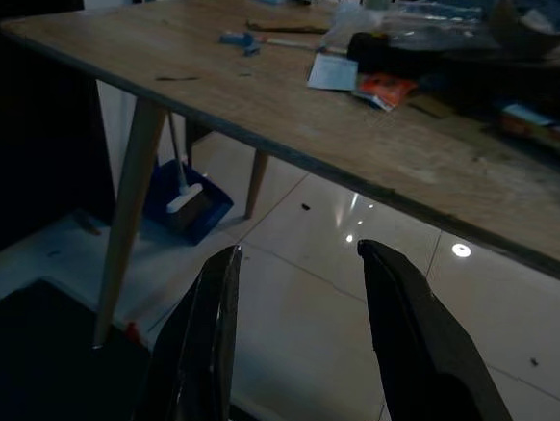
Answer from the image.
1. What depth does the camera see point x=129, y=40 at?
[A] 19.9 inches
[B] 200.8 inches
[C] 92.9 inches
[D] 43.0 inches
[A] 19.9 inches
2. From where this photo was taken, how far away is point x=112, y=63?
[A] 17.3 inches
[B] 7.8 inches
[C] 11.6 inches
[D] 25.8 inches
[A] 17.3 inches
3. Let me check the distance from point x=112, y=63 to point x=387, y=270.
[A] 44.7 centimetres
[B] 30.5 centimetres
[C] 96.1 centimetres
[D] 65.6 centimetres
[A] 44.7 centimetres
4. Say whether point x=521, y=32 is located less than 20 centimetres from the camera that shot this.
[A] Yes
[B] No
[B] No
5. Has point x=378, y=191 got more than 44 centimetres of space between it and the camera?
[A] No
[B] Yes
[A] No
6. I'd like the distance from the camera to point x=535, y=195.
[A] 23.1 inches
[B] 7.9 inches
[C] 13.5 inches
[C] 13.5 inches
